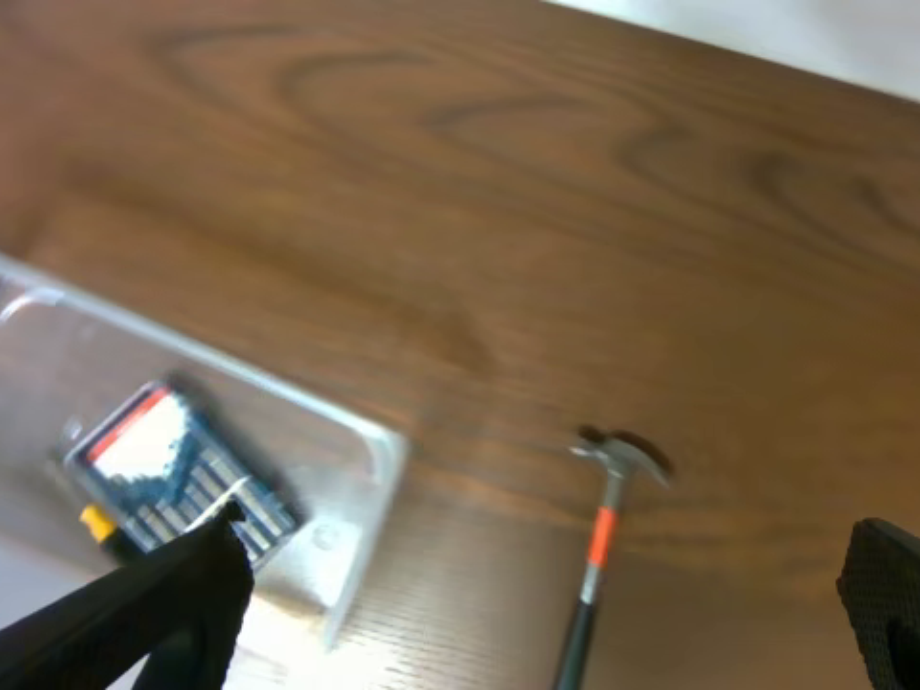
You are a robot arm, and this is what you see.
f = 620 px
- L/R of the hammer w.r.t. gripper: Right
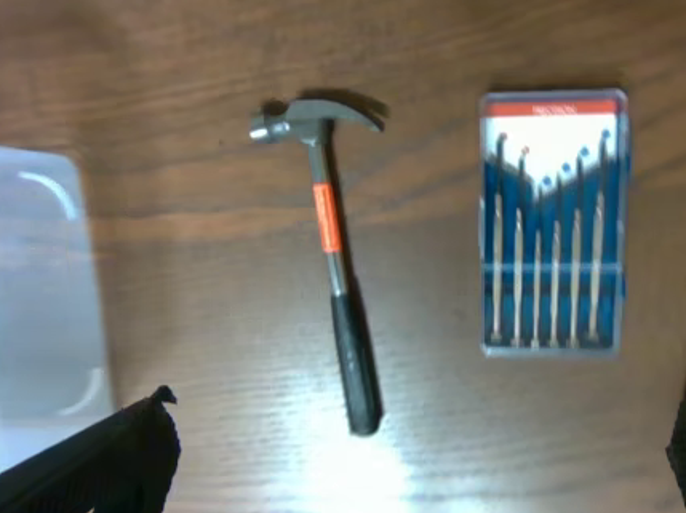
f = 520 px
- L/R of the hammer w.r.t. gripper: Left
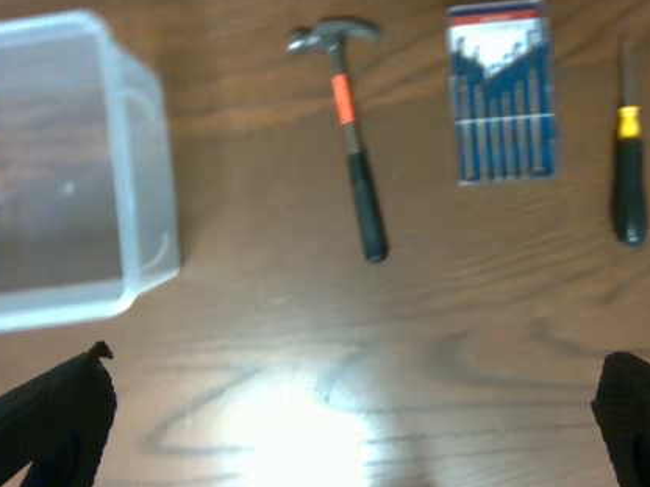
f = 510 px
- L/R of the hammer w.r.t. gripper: Left
